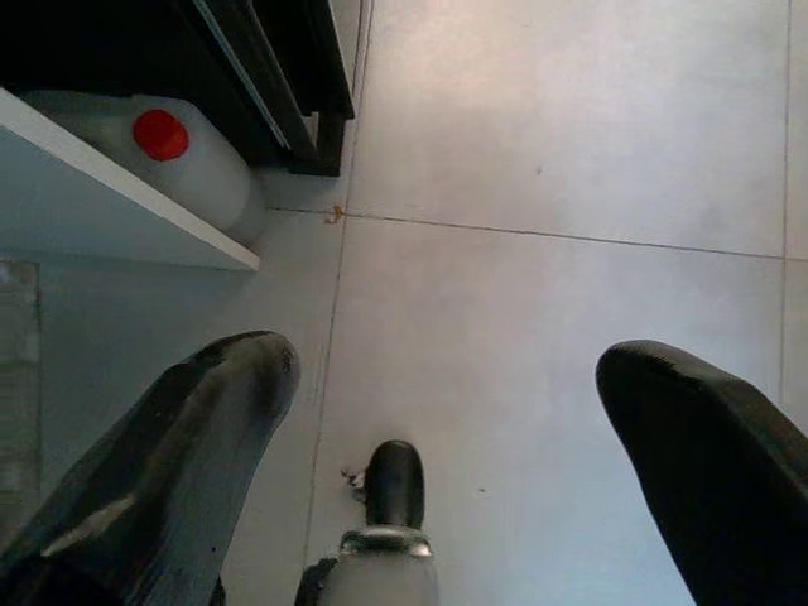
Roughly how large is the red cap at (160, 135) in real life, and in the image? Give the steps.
True span ~ 3.9 cm
Edge pixels: (145, 151), (176, 120)
Apparent span = sqrt((176 - 145)**2 + (151 - 120)**2) = 44 px
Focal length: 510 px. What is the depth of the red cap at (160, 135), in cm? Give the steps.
Distance from the camera = focal length * true span / apparent span = 510 * 3.9 / 44 = 45.2 cm
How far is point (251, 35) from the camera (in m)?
0.400
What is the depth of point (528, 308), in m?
0.670
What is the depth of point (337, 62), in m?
0.527
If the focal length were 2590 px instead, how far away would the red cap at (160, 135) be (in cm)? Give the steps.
Distance from the camera = focal length * true span / apparent span = 2590 * 3.9 / 44 = 229.6 cm
